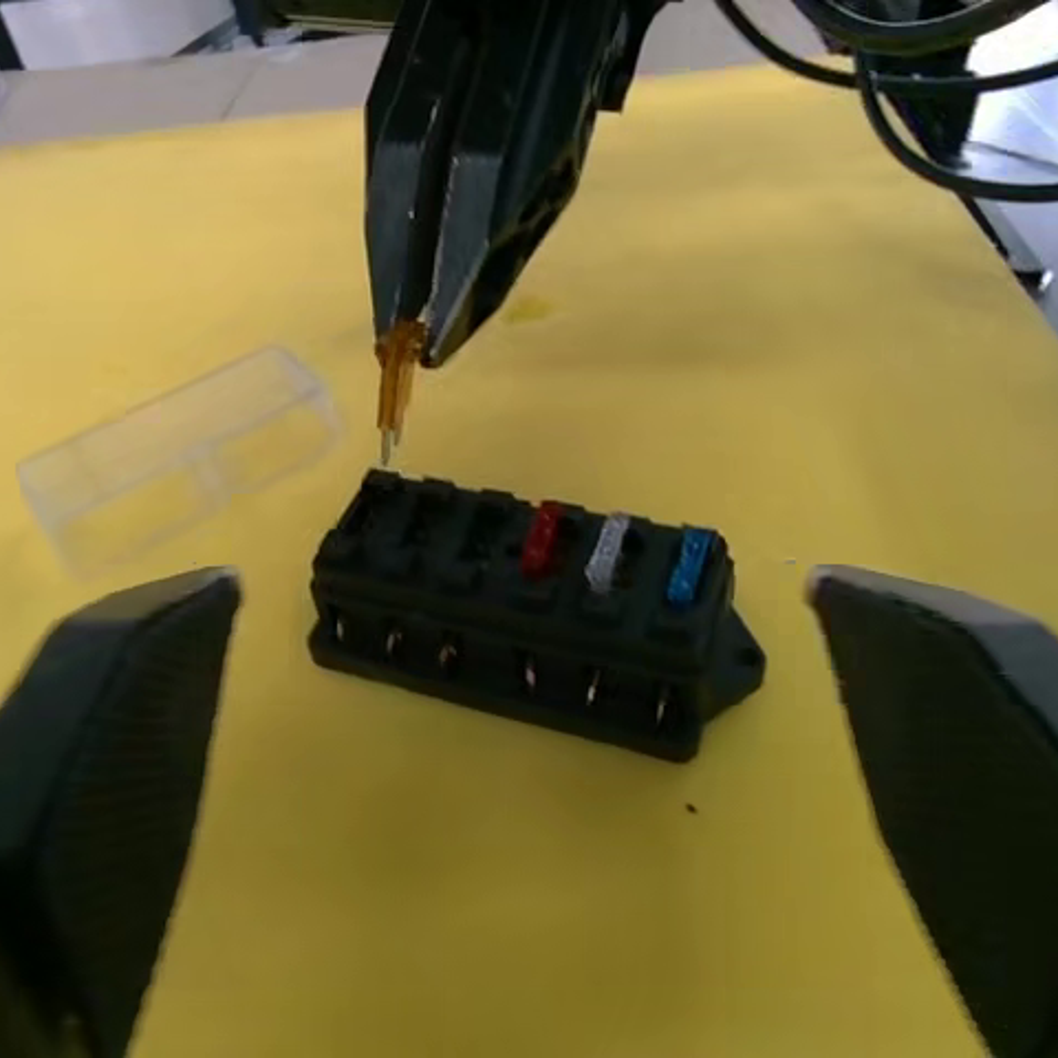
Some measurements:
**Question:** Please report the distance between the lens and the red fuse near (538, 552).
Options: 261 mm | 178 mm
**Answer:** 178 mm

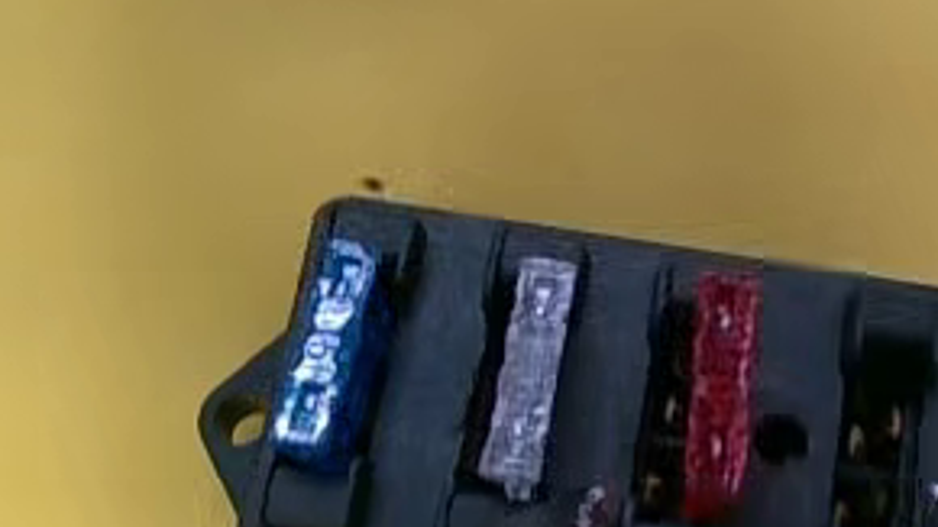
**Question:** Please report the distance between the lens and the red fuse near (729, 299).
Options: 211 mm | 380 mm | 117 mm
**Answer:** 117 mm

